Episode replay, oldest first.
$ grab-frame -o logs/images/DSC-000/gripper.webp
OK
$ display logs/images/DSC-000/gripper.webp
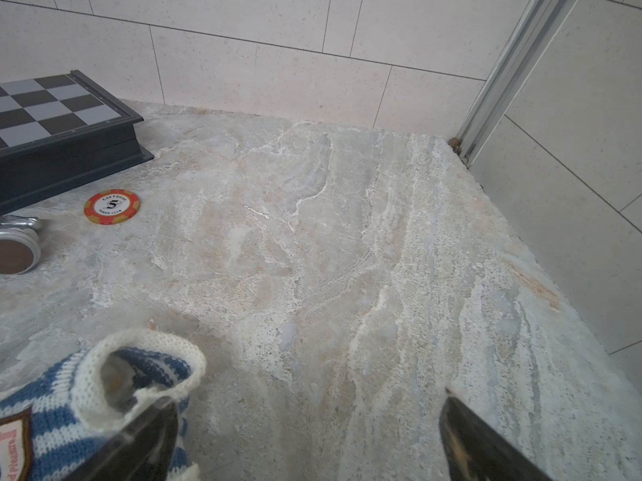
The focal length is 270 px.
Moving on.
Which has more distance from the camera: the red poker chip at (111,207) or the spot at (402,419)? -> red poker chip at (111,207)
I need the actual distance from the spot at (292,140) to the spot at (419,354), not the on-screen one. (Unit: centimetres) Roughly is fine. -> 27
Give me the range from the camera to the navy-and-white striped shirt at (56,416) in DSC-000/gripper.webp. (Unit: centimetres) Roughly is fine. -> 11
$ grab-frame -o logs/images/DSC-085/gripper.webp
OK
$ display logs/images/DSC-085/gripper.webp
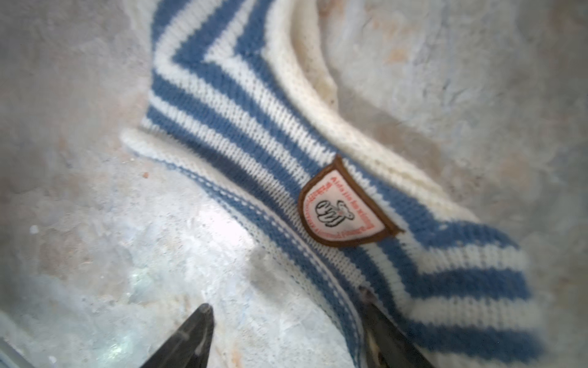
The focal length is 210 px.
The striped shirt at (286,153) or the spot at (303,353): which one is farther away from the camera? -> spot at (303,353)
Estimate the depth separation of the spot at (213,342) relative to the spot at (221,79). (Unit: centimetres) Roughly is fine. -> 6
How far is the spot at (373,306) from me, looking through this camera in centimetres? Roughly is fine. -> 9
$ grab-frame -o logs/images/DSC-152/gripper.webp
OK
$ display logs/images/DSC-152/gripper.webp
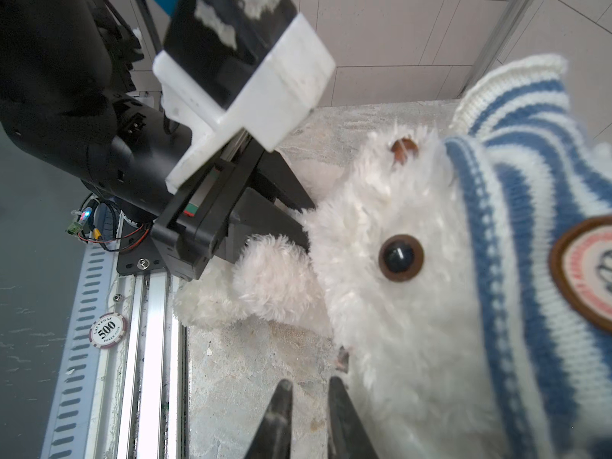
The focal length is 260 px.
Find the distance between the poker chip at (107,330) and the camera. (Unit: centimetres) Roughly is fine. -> 31
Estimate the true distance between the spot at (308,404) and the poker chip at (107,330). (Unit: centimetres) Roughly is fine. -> 26
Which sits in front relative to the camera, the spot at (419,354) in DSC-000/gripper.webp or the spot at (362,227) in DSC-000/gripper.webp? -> spot at (419,354) in DSC-000/gripper.webp
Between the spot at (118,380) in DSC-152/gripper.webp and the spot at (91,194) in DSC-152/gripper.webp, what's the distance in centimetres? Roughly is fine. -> 28
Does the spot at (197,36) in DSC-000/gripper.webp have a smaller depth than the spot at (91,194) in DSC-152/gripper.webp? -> yes
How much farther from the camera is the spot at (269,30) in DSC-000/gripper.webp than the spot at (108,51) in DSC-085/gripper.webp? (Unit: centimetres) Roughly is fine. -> 23
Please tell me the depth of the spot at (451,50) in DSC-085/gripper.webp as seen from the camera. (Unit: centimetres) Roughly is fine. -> 8
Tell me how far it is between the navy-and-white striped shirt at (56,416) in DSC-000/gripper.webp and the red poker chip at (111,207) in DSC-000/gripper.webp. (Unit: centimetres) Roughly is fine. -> 16
